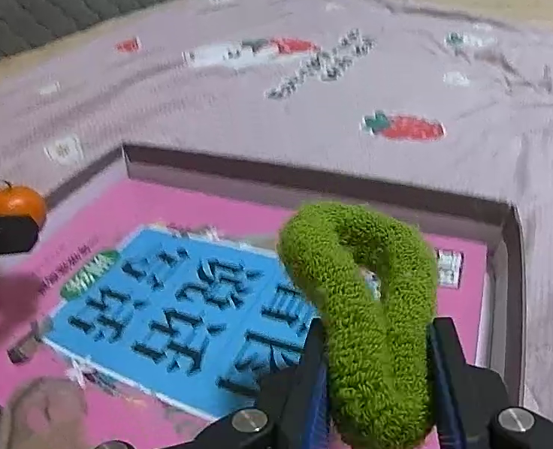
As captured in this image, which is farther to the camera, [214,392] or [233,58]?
[233,58]

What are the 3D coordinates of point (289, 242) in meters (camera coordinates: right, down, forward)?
(0.004, 0.005, 0.134)

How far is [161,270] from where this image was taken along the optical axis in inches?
10.74

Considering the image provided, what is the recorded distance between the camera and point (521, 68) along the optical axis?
1.717ft

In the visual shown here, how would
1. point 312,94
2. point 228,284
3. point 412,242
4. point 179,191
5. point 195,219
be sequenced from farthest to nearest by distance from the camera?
point 312,94 → point 179,191 → point 195,219 → point 228,284 → point 412,242

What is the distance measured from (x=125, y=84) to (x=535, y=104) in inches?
18.61

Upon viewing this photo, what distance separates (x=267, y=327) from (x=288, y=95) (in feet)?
1.01

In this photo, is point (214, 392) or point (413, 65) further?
point (413, 65)

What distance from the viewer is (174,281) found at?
0.862 ft

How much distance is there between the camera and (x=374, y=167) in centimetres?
35.9

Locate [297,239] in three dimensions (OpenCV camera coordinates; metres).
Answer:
(0.006, 0.004, 0.131)

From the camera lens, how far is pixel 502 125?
40.7cm

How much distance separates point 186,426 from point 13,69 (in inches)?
28.08

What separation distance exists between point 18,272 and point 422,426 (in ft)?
0.92

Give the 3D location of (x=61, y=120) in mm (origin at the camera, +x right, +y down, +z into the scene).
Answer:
(-236, -106, 451)

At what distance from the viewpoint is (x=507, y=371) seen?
17.0 cm

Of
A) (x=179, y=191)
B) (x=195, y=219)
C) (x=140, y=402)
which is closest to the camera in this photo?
(x=140, y=402)

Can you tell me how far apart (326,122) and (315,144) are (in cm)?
4.3

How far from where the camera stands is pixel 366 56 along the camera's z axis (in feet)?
1.83

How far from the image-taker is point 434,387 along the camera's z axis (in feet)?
0.30

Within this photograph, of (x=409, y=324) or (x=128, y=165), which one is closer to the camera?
(x=409, y=324)

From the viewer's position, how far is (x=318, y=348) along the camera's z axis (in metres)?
0.10

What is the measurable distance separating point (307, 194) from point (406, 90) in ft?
0.78
